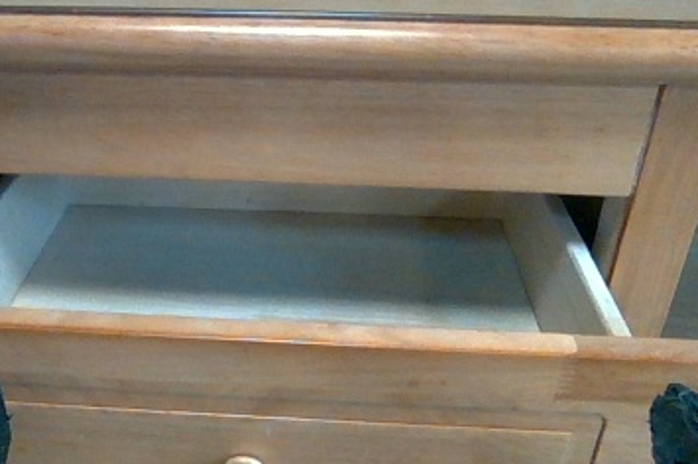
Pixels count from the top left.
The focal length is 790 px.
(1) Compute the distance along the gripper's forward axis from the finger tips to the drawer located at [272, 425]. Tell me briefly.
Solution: About 0.168m along the axis.
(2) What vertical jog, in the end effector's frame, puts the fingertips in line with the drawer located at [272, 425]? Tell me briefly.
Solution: I'd say 0.168m down.
